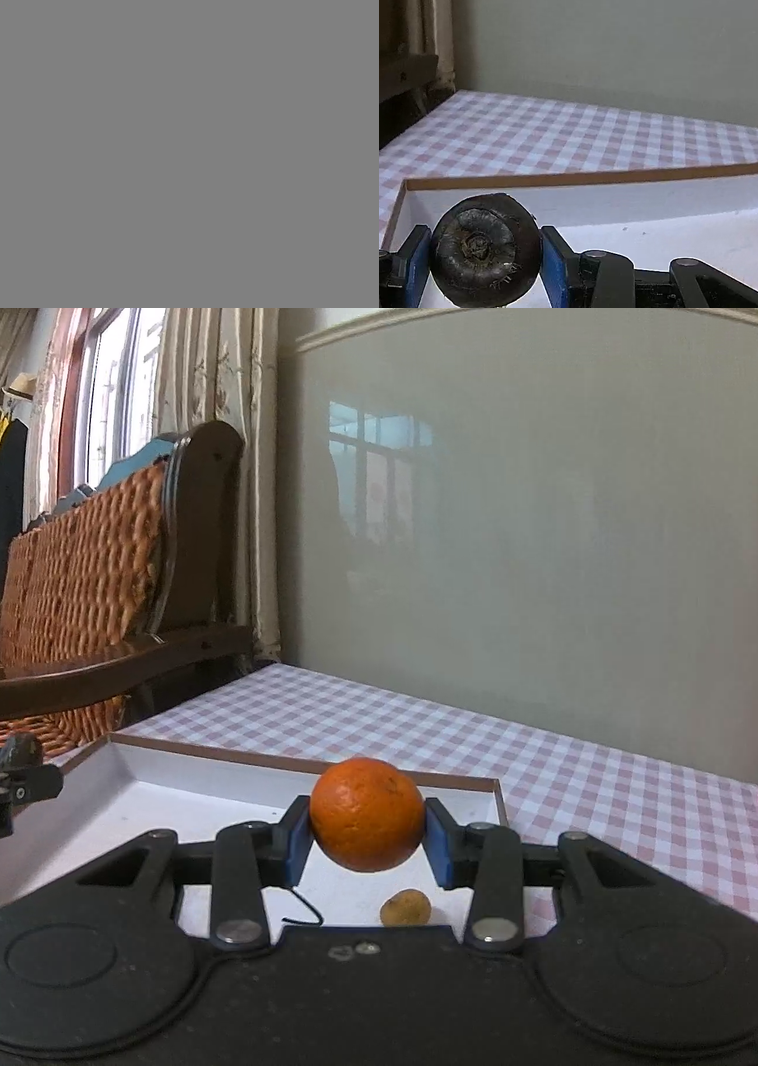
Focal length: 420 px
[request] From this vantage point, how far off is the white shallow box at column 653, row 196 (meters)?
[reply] Somewhere near 0.320m.
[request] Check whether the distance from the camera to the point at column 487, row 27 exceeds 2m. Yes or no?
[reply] no
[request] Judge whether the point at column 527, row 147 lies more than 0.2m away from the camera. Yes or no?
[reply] yes
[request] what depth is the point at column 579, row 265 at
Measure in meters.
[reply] 0.110m from the camera.
